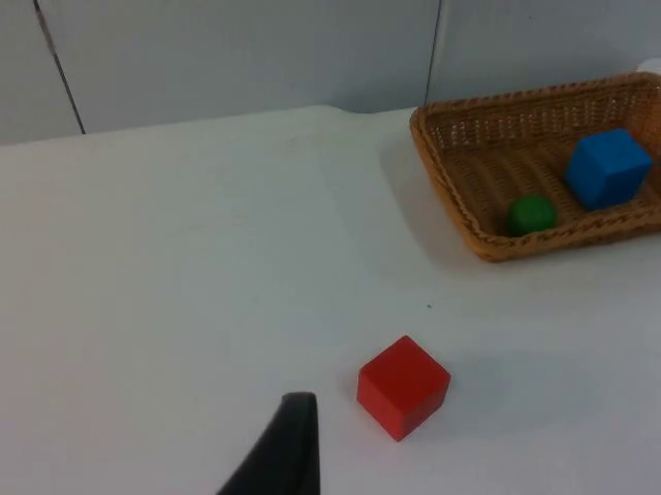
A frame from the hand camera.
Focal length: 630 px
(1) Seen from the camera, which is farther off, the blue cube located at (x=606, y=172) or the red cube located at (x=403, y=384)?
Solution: the blue cube
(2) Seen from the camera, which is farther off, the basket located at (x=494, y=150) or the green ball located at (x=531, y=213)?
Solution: the basket
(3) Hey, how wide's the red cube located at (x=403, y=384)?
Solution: ~6.2 cm
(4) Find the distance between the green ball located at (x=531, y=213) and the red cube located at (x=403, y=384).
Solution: ~21.0 cm
